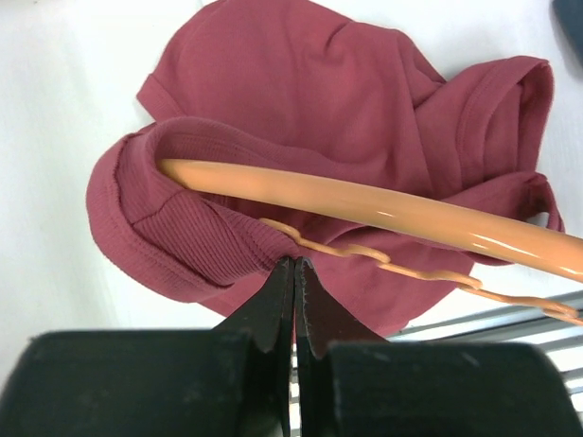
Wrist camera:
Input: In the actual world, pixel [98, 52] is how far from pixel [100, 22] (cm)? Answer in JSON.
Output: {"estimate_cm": 2.2}
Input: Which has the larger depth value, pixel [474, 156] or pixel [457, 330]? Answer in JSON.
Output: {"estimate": "pixel [457, 330]"}
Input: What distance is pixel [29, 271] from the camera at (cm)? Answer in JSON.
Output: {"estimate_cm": 29.0}
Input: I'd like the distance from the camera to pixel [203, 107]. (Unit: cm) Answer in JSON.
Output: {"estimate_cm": 26.2}
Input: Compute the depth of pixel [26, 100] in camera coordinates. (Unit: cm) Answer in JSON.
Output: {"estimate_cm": 27.9}
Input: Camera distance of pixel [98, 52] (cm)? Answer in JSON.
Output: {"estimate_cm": 27.9}
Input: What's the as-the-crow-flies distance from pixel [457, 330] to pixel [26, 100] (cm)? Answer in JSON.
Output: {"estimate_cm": 39.4}
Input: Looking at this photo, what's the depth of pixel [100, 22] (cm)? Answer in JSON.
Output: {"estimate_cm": 27.7}
